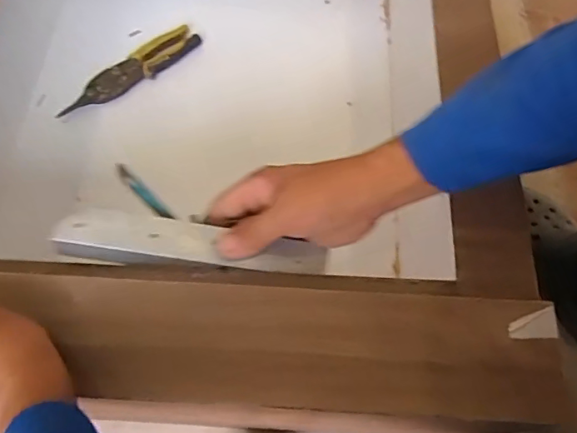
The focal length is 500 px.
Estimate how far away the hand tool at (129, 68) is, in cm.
74.3
